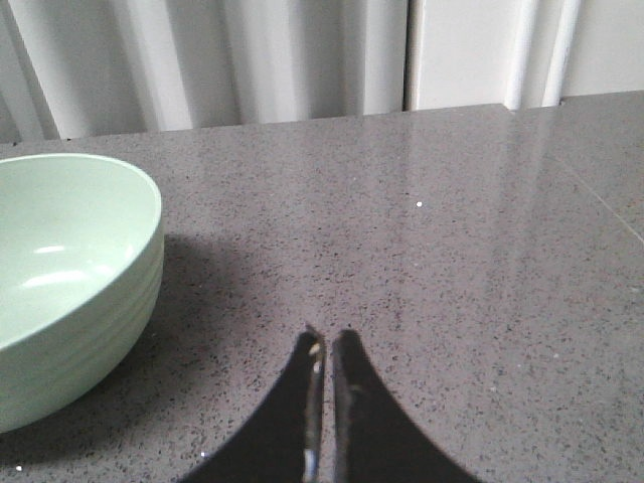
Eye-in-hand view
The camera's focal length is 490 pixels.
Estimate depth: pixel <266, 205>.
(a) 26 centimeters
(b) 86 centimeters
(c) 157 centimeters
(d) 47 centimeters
d
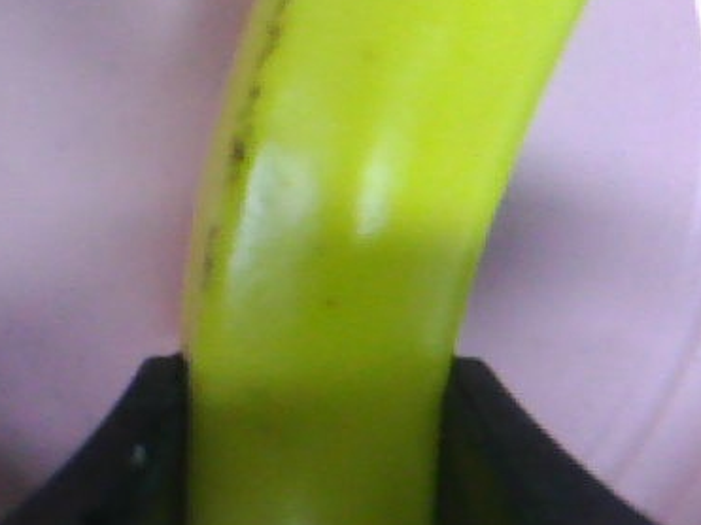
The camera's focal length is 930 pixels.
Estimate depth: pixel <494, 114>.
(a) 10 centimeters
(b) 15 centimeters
a
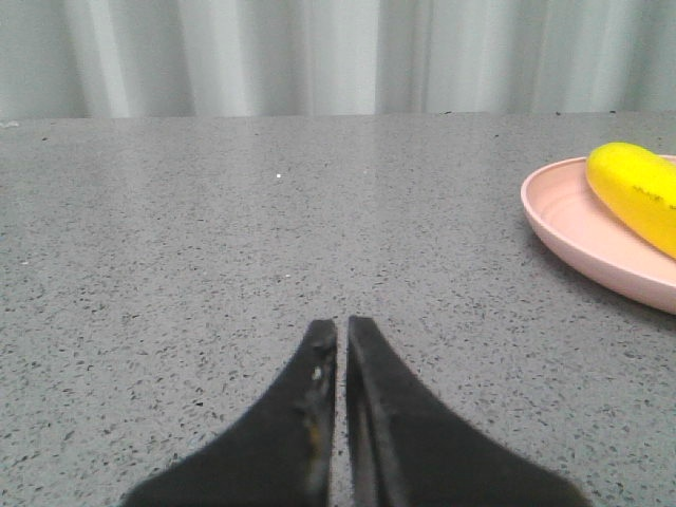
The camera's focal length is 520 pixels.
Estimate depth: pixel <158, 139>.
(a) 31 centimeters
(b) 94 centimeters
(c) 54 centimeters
c
